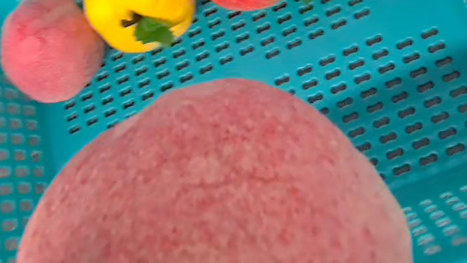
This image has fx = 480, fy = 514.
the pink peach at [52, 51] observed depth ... 12 in.
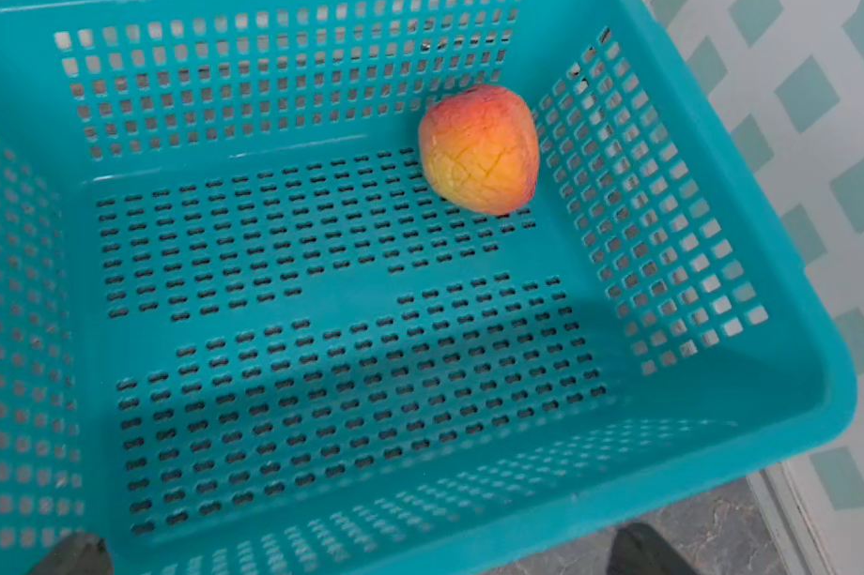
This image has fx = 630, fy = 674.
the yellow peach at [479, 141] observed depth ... 13 in.
